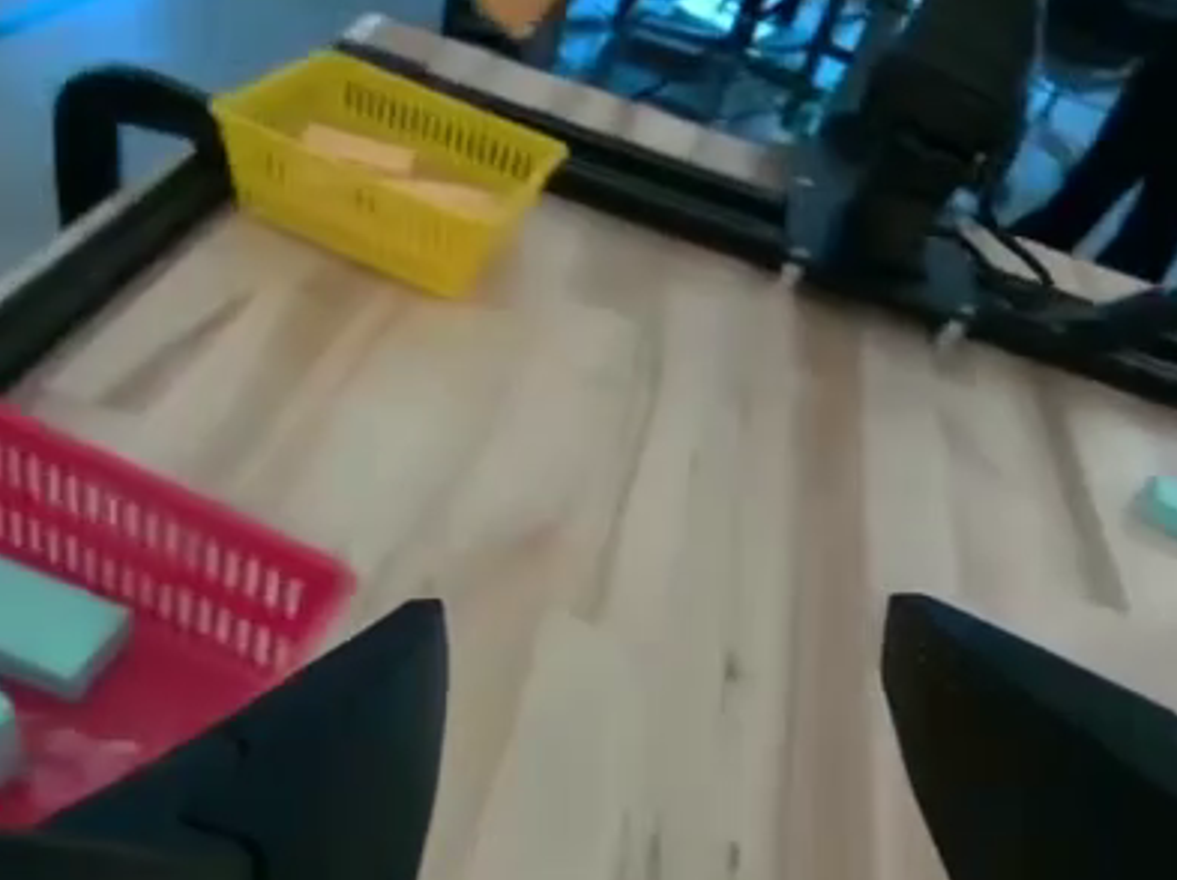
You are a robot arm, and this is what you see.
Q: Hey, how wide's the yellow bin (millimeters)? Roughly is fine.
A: The real-world width of the yellow bin is close to 161 mm.
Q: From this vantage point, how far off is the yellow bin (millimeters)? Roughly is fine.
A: The yellow bin appears at a camera distance of 479 mm.
